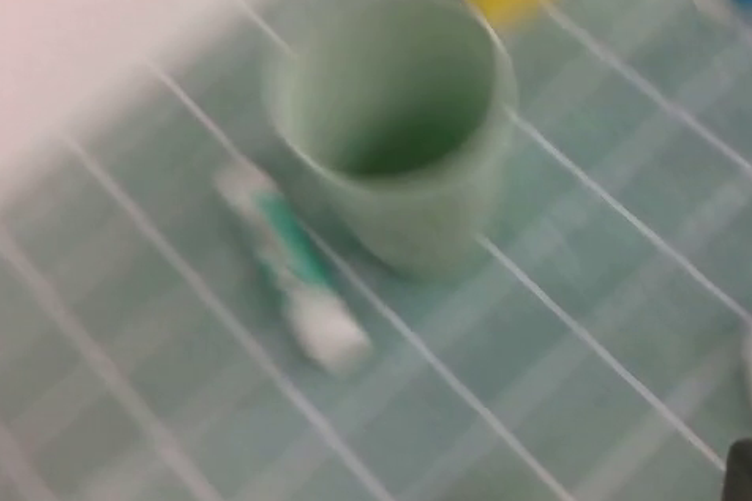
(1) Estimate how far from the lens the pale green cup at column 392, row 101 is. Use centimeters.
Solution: 36.7 centimeters
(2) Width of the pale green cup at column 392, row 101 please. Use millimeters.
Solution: 77 millimeters
